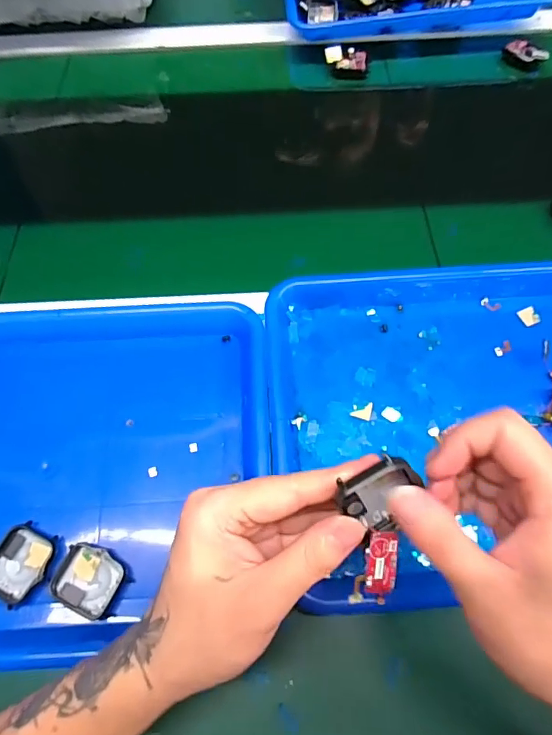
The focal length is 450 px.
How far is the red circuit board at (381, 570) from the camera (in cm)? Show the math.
Edges: (381, 532), (380, 600)
Real span ≈ 3.3 cm
Span in pixels = √((381 − 380)² + (600 − 532)²) = 68 px
Distance = focal length × real span / span in pixels = 450 × 3.3 / 68 = 21.8 cm
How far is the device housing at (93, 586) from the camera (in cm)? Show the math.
Edges: (105, 547), (71, 610)
Real span ≈ 4.8 cm
Span in pixels = √((105 − 71)² + (610 − 547)²) = 72 px
Distance = focal length × real span / span in pixels = 450 × 4.8 / 72 = 30.0 cm
